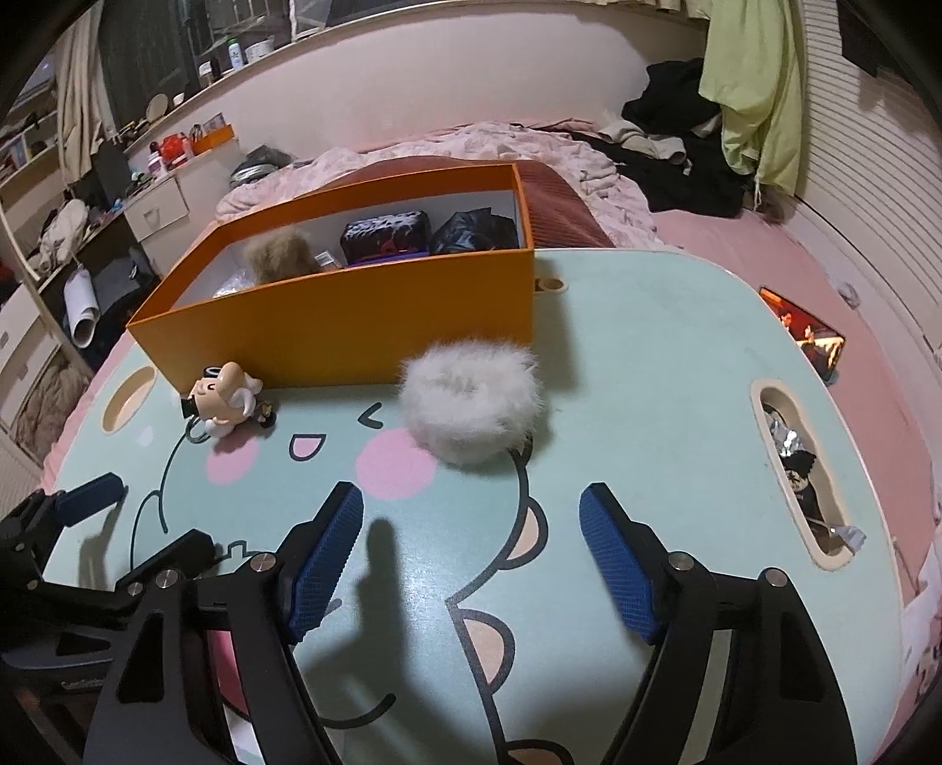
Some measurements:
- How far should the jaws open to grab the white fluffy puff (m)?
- 0.052 m
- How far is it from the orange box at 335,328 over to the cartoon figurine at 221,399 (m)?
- 0.069 m
